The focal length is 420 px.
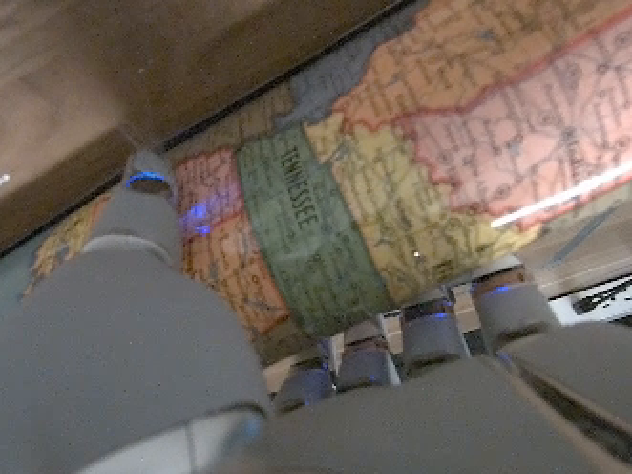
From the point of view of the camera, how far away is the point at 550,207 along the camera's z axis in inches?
4.58

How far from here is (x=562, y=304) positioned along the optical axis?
28.24 inches

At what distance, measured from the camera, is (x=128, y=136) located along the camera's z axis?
0.156 m

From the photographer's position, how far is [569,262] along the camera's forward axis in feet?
1.800

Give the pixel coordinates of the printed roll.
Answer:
(485, 107)

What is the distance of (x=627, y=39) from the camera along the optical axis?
11.5cm

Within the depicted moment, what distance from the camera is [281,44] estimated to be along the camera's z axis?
5.91 inches

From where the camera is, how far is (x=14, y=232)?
0.574ft

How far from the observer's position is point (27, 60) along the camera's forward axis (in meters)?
0.119
